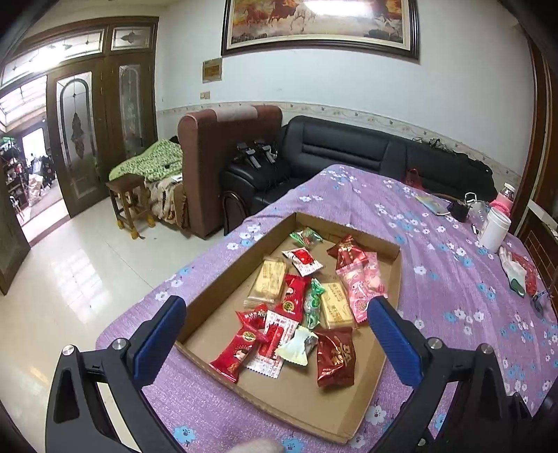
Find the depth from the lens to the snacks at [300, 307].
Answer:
247 mm.
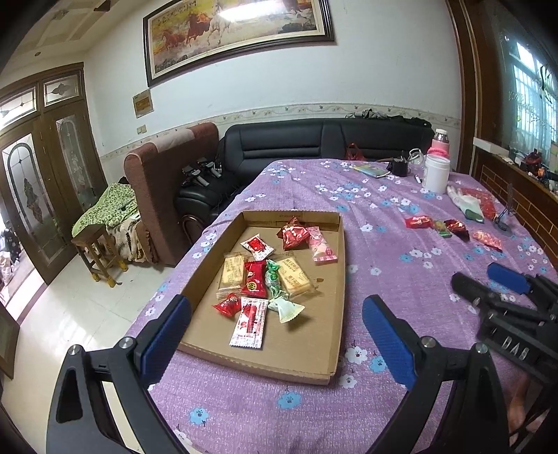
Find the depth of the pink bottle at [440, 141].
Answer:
513 mm.
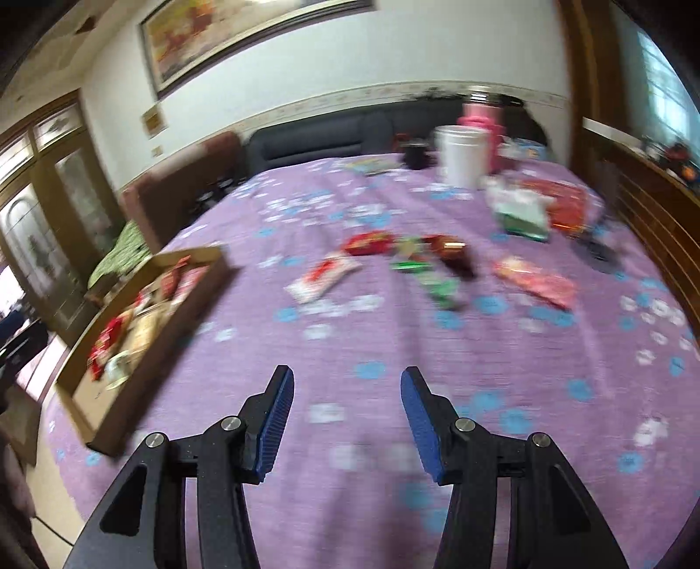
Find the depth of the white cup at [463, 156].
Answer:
359 mm.
